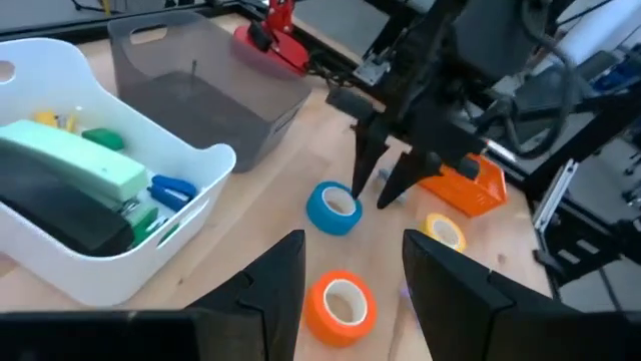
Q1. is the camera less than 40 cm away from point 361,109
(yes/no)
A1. Yes.

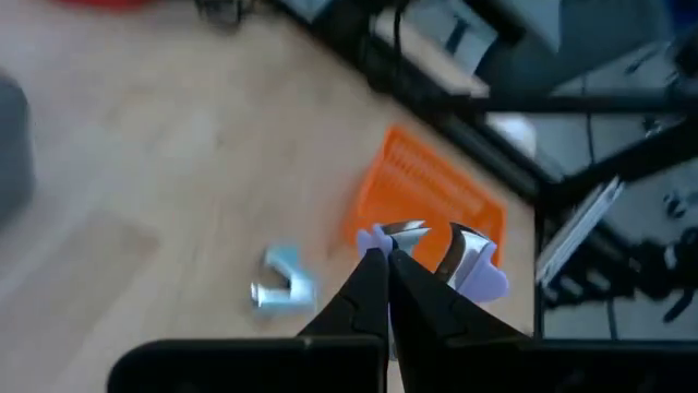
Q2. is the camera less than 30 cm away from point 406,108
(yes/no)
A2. No.

